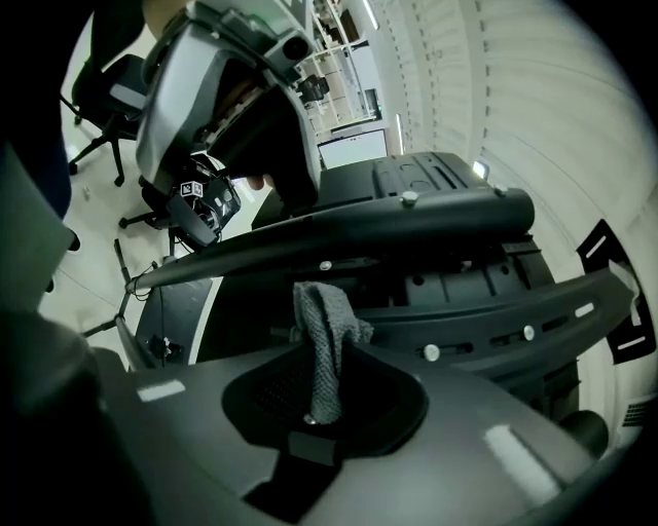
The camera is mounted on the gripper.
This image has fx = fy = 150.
What's the depth of the point at 344,331 in this frame?
Approximately 0.097 metres.
What's the depth of the point at 193,237 in this frame?
Approximately 0.480 metres.
What's the depth of the point at 292,251 in this frame?
Approximately 0.149 metres.
